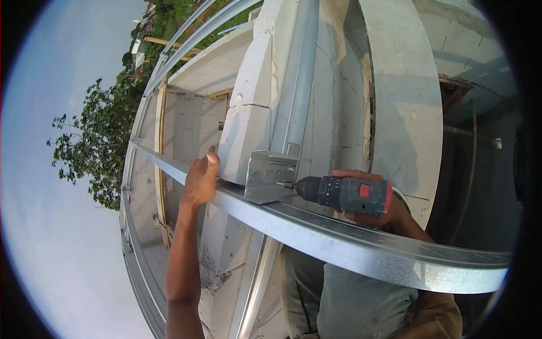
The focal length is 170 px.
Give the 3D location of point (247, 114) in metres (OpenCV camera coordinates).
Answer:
(-0.029, -0.094, 0.316)

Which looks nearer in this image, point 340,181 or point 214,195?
point 340,181

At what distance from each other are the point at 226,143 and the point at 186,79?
2.209 m

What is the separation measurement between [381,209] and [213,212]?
299mm

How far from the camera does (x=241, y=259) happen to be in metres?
0.347

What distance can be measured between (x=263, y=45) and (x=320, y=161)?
0.409 meters

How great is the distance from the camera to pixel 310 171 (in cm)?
52.4

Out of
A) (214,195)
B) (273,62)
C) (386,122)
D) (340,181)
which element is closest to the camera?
(340,181)

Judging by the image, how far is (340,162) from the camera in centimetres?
74.2

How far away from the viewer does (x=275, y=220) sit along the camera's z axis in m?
0.212

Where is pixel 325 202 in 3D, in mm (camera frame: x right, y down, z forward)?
(94, 56, 243)

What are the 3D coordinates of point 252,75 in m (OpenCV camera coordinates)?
(-0.023, -0.188, 0.332)

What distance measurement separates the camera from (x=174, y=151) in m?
2.778

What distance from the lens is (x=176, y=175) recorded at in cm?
44.9

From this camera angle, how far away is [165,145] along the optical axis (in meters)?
2.644

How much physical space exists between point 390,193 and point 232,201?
240 millimetres

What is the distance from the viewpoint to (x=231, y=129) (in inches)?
13.37

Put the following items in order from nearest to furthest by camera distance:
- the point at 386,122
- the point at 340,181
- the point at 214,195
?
the point at 340,181
the point at 214,195
the point at 386,122

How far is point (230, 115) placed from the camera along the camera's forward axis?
13.72 inches

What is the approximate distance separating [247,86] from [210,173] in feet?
0.640

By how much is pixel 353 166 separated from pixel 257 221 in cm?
96.3
